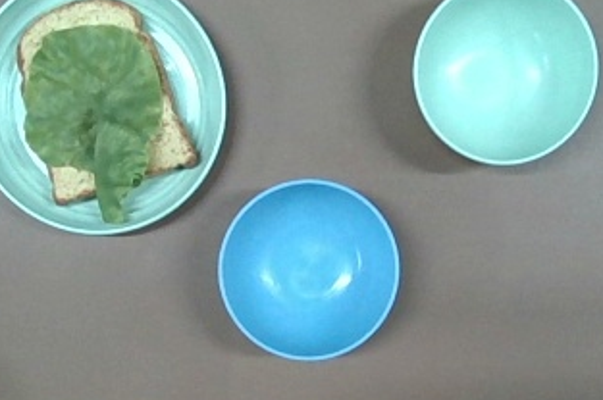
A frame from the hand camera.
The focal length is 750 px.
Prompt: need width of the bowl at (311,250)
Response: About 0.137 meters

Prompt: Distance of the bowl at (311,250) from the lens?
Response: About 0.596 meters

